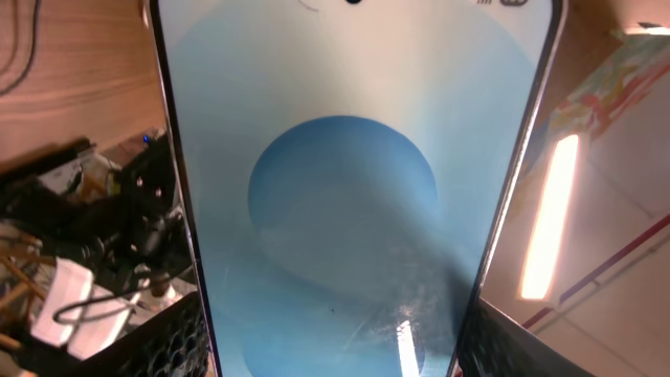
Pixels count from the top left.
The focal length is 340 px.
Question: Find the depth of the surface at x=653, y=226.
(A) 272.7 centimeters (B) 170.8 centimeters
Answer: B

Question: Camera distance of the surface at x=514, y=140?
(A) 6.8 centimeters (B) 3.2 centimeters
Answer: A

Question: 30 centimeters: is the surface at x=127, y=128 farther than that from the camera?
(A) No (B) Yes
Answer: B

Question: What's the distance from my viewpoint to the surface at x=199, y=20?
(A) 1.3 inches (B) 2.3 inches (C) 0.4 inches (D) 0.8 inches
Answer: B

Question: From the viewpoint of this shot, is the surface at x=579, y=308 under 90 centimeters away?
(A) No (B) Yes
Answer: A

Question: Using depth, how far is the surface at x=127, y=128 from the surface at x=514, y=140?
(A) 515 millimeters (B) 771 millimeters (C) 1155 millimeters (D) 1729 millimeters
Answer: B

